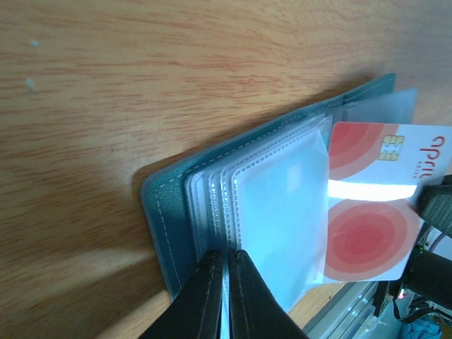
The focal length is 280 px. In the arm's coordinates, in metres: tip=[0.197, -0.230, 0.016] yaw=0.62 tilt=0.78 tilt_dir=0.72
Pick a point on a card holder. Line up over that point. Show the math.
Card holder: pixel (165, 204)
Where the gripper would land: (225, 265)
Gap right in the image ≈ -0.017 m
Gap up in the image ≈ 0.027 m
Image right, in the arm's axes = (cos(yaw), sin(yaw)) = (cos(0.62), sin(0.62)) = (0.814, 0.581)
Image up, in the arm's axes = (-sin(yaw), cos(yaw)) = (-0.581, 0.814)
Move = gap right × image right + gap up × image up = -0.017 × (0.814, 0.581) + 0.027 × (-0.581, 0.814) = (-0.030, 0.012) m
Target = tip + move = (0.197, -0.230) + (-0.030, 0.012) = (0.167, -0.218) m
Length of the move = √((-0.030)² + 0.012²) = 0.032 m
Lined up to begin with (within 0.02 m)? 0.032 ≥ 0.02, so no
